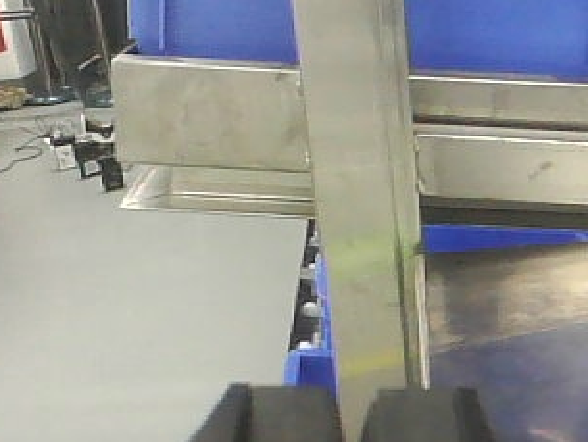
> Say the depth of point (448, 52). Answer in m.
0.631m
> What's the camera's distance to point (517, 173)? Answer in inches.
22.8in
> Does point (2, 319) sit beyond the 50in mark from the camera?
yep
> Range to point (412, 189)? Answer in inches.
22.7in
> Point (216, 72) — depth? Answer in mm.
606mm
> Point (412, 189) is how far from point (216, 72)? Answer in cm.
14.5cm
